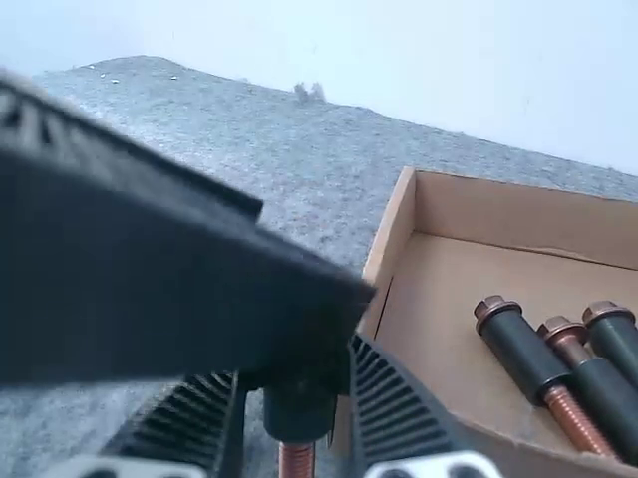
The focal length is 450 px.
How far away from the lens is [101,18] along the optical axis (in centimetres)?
68.0

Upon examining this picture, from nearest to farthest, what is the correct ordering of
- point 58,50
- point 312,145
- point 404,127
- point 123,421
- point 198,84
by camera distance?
point 123,421, point 312,145, point 404,127, point 198,84, point 58,50

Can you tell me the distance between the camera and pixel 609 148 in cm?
37.5

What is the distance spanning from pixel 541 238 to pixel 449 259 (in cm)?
5.4

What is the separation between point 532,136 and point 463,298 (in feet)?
0.81

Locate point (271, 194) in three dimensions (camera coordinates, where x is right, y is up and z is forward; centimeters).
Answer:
(-4.0, 3.1, 31.3)

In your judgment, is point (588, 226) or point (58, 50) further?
point (58, 50)

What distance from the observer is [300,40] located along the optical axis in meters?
0.50

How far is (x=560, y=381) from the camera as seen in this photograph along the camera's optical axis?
16.8 cm

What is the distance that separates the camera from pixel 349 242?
265 millimetres

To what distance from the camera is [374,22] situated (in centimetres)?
44.1

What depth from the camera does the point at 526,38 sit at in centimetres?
37.4

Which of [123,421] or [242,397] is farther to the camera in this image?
[123,421]

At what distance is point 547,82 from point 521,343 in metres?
0.29

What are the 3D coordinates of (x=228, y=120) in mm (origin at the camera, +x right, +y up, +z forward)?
(-98, 117, 442)

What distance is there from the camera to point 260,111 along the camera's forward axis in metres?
0.47

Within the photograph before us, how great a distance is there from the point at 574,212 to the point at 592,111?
0.17 metres

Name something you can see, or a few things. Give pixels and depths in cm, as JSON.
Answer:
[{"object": "sleeve", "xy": [300, 406], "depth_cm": 10.8}]
